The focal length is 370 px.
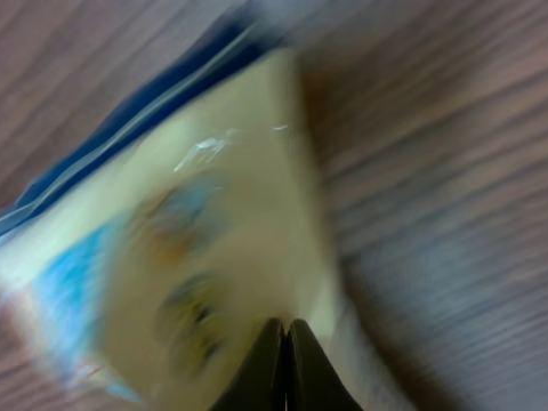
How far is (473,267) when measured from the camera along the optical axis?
126 mm

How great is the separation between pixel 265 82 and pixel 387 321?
0.10 meters

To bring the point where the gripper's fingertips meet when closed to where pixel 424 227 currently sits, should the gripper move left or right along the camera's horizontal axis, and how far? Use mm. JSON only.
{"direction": "right", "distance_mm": 48}

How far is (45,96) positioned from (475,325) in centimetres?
16.7

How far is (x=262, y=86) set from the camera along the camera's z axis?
109mm

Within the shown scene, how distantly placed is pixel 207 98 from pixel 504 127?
0.09 meters

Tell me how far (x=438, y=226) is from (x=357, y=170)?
0.03m

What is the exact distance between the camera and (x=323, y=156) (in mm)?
117

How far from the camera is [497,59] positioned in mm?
102

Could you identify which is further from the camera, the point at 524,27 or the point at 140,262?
the point at 140,262

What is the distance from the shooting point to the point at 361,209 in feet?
0.40

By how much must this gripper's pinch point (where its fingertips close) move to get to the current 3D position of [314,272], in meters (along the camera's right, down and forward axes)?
(0.012, -0.011, 0.033)

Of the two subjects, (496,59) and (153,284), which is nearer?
(496,59)

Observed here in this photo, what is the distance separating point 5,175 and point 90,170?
1.31 inches

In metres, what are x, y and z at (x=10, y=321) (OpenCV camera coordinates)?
(-0.106, 0.047, 0.152)

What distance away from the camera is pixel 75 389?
0.529 ft

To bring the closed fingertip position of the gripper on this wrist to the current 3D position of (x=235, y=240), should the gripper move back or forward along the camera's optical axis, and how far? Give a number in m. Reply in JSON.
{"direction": "forward", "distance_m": 0.032}

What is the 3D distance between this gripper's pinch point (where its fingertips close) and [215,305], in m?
0.05

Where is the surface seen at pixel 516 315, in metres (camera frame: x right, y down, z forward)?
(0.088, 0.040, 0.131)

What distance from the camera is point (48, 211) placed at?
0.13 meters

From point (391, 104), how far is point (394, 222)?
0.04m

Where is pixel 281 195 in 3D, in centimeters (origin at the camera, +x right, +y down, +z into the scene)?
(0.3, -0.3, 12.0)

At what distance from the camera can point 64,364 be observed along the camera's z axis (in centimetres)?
15.4

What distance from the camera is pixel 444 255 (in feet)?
0.41

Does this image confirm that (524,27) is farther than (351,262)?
No
